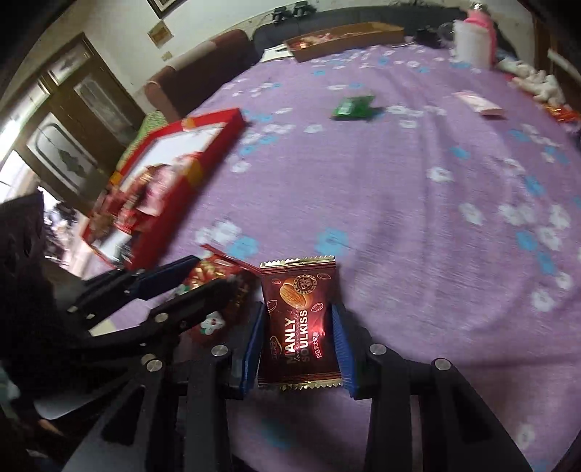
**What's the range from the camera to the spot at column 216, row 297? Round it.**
Approximately 12 cm.

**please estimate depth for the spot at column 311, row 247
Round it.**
Approximately 16 cm.

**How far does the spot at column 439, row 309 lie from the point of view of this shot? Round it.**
Approximately 11 cm.

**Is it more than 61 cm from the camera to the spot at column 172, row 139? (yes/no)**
No.

